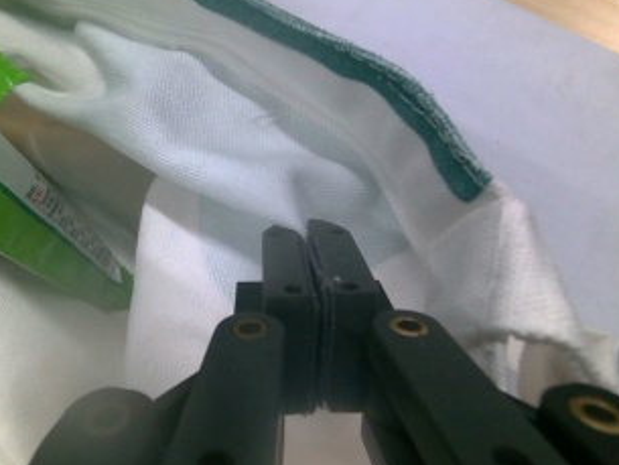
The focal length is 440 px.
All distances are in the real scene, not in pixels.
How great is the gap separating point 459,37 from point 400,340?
0.238 meters

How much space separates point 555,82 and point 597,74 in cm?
2.3

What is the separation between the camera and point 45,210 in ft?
0.417

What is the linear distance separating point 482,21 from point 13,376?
0.944 feet

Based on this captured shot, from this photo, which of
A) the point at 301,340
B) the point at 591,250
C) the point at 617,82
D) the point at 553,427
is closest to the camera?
the point at 553,427

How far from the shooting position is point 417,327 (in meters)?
0.074

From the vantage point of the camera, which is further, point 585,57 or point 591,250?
point 585,57

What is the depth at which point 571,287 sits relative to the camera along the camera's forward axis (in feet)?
0.674

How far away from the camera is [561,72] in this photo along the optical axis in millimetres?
250

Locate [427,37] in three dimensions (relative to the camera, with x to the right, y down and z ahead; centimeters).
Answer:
(6.6, -11.1, 25.7)

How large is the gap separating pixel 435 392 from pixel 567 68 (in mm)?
254

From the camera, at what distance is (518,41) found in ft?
0.846

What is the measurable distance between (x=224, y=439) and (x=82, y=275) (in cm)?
13.0

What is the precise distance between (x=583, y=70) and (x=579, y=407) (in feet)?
0.814

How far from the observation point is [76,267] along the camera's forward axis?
150mm

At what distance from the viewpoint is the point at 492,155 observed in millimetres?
229

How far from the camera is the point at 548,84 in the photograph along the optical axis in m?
0.247

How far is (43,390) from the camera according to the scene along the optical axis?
0.137 metres

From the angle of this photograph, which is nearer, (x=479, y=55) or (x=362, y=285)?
(x=362, y=285)

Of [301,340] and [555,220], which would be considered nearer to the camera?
[301,340]

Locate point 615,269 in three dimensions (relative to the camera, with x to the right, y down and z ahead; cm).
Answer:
(13.5, 1.6, 21.0)

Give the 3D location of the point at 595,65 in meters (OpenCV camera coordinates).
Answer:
(0.152, -0.089, 0.252)

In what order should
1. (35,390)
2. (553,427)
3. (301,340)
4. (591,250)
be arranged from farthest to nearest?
(591,250)
(35,390)
(301,340)
(553,427)
